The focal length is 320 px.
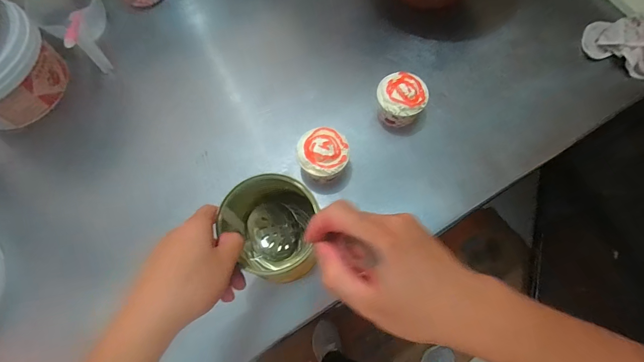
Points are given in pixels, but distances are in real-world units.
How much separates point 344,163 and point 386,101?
12.6 cm

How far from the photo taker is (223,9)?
670 mm

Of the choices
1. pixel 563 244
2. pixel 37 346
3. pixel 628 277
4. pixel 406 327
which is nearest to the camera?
pixel 406 327

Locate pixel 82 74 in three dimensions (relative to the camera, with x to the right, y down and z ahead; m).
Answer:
(-0.463, -0.207, 0.626)

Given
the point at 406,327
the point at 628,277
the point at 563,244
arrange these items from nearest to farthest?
the point at 406,327
the point at 628,277
the point at 563,244

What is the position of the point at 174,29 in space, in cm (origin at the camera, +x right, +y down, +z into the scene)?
(-30.3, -31.2, 66.6)

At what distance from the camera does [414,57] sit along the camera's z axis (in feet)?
1.973

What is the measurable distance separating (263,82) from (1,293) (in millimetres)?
569

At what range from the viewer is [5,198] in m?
0.568

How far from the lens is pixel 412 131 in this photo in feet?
1.836

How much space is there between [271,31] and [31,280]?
62.0 centimetres

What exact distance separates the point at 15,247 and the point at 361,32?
0.708 metres

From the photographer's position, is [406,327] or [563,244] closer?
[406,327]

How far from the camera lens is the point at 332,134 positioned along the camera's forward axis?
494 millimetres

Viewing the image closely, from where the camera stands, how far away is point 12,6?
525 mm

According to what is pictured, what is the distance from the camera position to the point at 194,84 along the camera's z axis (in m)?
0.694

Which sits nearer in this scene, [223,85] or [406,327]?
[406,327]

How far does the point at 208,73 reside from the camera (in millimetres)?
694

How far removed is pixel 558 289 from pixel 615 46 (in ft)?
2.918

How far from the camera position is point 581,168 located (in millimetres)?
924

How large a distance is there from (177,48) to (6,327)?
1.828 feet

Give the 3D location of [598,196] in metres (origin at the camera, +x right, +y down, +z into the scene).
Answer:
(0.779, 0.043, 0.913)

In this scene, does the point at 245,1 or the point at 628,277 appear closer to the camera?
the point at 245,1
